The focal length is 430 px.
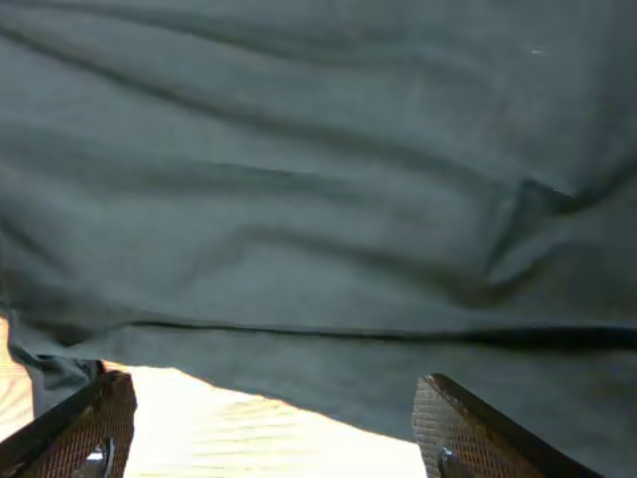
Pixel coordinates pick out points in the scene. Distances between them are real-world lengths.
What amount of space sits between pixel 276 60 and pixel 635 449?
211 mm

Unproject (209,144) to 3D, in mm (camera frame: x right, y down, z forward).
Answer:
(-58, -50, 221)

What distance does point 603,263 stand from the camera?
0.161 meters

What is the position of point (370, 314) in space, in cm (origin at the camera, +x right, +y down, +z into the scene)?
(2.4, 3.5, 20.5)

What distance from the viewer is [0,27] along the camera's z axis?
0.272 m

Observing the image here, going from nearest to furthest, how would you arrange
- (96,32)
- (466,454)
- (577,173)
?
(466,454) → (577,173) → (96,32)

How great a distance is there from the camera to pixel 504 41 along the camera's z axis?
6.18 inches

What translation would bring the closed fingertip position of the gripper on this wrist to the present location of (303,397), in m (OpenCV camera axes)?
(0.002, 0.052, 0.140)

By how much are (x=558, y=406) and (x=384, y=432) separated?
0.078 metres

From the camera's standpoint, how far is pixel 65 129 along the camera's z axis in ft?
0.876

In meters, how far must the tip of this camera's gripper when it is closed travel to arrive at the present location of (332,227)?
0.116

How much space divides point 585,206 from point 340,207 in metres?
0.092

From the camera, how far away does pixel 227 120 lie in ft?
0.697

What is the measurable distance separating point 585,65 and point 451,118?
0.142 ft

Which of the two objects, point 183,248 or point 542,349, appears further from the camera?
point 183,248

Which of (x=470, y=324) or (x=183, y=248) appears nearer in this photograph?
(x=470, y=324)

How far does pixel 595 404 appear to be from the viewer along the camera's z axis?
0.174 m

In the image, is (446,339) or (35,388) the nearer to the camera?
(446,339)

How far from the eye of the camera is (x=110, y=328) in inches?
11.62

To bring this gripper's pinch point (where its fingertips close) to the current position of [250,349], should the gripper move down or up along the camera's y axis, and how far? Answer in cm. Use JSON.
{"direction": "down", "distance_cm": 2.9}

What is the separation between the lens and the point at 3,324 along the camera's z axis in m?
0.369

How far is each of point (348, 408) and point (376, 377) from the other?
26 millimetres

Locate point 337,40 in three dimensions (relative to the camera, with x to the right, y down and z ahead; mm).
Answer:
(8, -83, 181)

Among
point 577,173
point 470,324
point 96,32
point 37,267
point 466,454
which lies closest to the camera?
point 466,454

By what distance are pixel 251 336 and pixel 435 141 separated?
0.141 meters

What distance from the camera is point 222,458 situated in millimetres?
277

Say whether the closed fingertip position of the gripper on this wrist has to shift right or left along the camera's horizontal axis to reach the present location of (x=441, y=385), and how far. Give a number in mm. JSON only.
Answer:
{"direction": "right", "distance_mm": 34}
